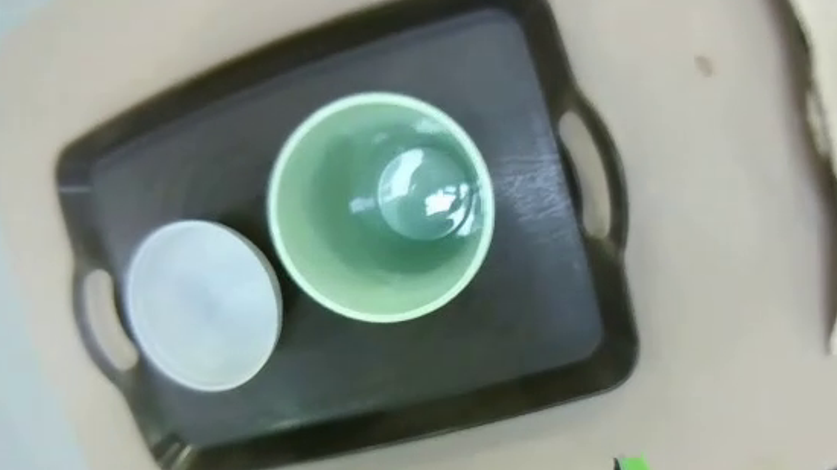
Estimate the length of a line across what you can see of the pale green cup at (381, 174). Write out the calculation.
Real size ≈ 8.2 cm
Endpoints: (381, 93), (381, 321)
Size in pixels = 321 − 93 = 228 px
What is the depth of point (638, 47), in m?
0.313
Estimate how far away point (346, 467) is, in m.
0.396
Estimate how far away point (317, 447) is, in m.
0.381
